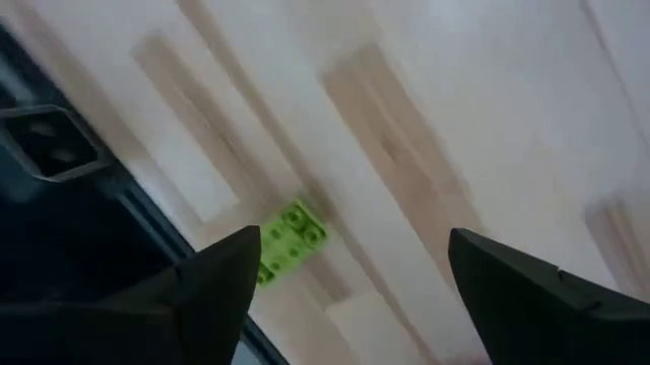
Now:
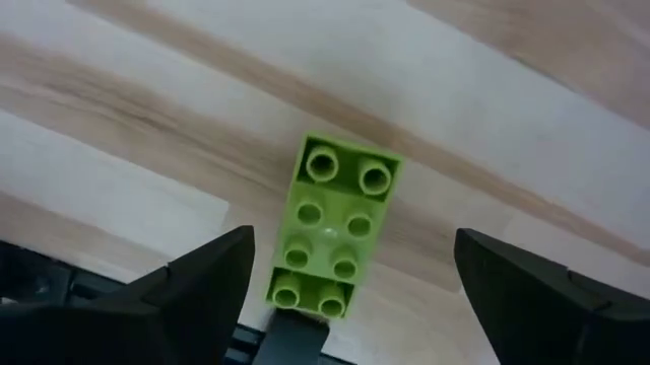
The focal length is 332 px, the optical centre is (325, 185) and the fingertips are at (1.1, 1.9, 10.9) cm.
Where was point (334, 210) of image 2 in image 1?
[287, 239]
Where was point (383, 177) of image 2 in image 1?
[317, 239]
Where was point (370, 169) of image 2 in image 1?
[312, 231]
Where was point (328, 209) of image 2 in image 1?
[284, 237]
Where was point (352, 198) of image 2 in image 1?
[299, 240]
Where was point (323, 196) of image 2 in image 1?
[286, 231]
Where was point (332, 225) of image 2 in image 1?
[282, 245]
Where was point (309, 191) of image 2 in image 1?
[282, 226]
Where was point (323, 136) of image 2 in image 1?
[302, 205]
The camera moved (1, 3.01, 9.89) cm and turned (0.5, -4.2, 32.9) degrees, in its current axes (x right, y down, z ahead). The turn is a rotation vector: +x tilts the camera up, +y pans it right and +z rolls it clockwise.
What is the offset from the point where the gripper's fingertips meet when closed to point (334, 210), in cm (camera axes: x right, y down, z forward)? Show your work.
Same point in image 1: (287, 239)
Lens distortion: small
Corrected for the turn = (287, 239) rotated by (-0.5, 4.2, -32.9) degrees = (346, 247)
Disparity in y = 247 − 210 = 37 px
Pixels from centre = 247 − 185 = 62 px
Depth = (focal length × move down − pixels from centre × move ahead) / disparity = (332 × 3.01 − 62 × 9.89) / 37 = (999.32 − 613.18) / 37 = 386.14 / 37 = 10.4 cm
Right of the camera = (x − centre x) × depth / focal length = (334 − 325) × 10.4 / 332 = 0.3 cm
Down from the camera = (y − centre y) × depth / focal length = (210 − 185) × 10.4 / 332 = 0.8 cm
From the fingertips = (right, down, depth) − fingertips = (0.3, 0.8, 10.4) − (1.1, 1.9, 10.9) = (-0.8, -1.1, -0.5) cm
Between the fingers? maybe
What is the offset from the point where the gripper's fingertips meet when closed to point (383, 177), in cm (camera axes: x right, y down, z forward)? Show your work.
Same point in image 1: (317, 239)
Lens distortion: small
Corrected for the turn = (317, 239) rotated by (-0.5, 4.2, -32.9) degrees = (372, 231)
Disparity in y = 231 − 177 = 54 px
Pixels from centre = 231 − 185 = 46 px
Depth = (focal length × move down − pixels from centre × move ahead) / disparity = (332 × 3.01 − 46 × 9.89) / 54 = (999.32 − 454.94) / 54 = 544.38 / 54 = 10.1 cm
Right of the camera = (x − centre x) × depth / focal length = (383 − 325) × 10.1 / 332 = 1.8 cm
Down from the camera = (y − centre y) × depth / focal length = (177 − 185) × 10.1 / 332 = -0.2 cm
From the fingertips = (right, down, depth) − fingertips = (1.8, -0.2, 10.1) − (1.1, 1.9, 10.9) = (0.7, -2.1, -0.8) cm
Between the fingers? no
